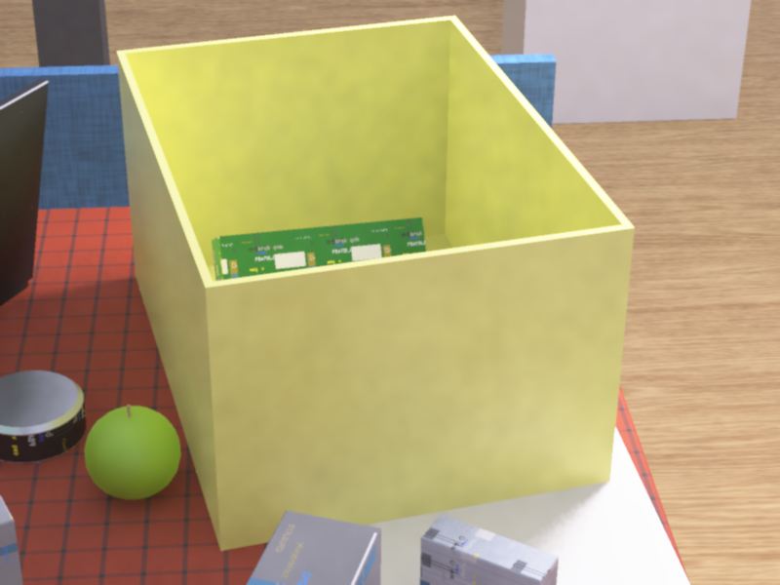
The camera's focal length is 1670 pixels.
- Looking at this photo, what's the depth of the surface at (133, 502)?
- 1.24 m
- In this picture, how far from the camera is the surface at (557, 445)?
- 1.24 m
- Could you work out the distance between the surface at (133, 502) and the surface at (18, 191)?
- 0.32 m
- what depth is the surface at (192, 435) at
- 1.27 m
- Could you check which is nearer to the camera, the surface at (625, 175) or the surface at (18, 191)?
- the surface at (18, 191)
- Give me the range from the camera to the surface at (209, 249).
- 1.52 m
